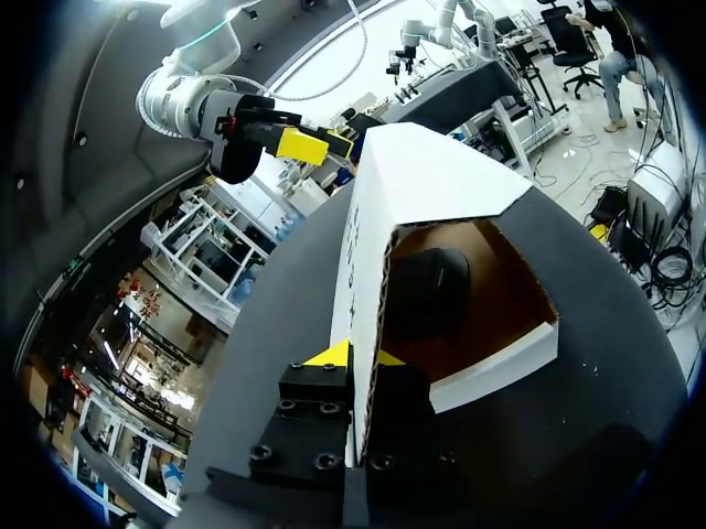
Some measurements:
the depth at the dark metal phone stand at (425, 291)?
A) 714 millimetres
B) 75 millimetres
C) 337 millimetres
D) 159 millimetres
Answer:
D)
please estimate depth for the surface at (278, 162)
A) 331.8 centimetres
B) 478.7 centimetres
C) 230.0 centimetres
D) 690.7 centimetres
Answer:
B)
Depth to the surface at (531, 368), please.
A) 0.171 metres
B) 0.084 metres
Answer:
B)
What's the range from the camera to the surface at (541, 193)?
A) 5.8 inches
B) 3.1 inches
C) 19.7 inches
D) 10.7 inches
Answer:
A)
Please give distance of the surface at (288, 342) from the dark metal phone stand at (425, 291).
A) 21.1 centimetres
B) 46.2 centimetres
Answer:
A)
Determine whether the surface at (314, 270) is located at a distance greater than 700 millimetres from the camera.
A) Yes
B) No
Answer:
B)
